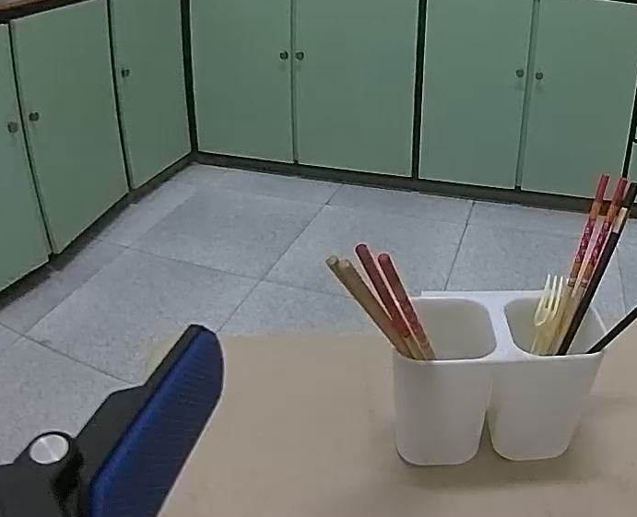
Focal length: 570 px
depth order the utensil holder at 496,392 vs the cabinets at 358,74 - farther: The cabinets.
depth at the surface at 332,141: 2.02 meters.
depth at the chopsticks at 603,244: 0.38 meters.
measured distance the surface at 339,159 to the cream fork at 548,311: 1.71 meters.
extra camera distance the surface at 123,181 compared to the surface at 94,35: 0.31 meters.
